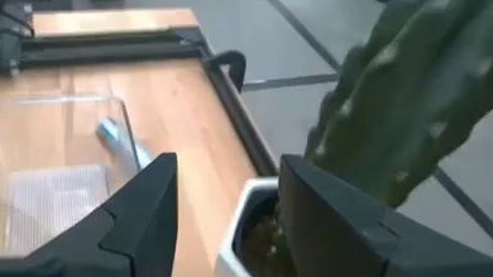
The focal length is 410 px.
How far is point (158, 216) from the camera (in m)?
0.075
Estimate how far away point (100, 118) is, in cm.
59.3
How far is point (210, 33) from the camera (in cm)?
258.4
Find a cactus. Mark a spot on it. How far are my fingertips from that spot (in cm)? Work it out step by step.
Where the fingertips would meet: pixel (235, 177), depth: about 10.9 cm
Cactus: pixel (421, 84), depth: about 15.9 cm
Ahead = object depth - fingertip depth = 15.9 - 10.9 = 5.0 cm
Right of the fingertips: about 7.8 cm
Down from the fingertips: about -2.8 cm
Distance = sqrt(ahead^2 + right^2 + down^2) = sqrt(5.0^2 + 7.8^2 + (-2.8)^2) = 9.7 cm
